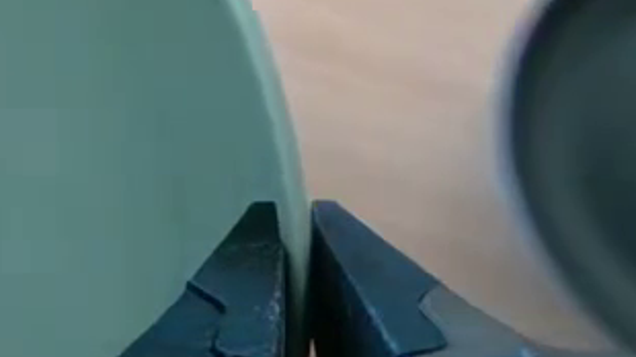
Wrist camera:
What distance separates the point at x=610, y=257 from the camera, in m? 0.253 m
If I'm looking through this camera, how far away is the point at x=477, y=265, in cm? 27.6 cm
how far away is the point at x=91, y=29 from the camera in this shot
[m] 0.134 m
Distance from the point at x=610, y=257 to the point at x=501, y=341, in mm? 205 mm
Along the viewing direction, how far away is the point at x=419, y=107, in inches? 11.9 in
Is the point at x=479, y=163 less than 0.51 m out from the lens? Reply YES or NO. YES
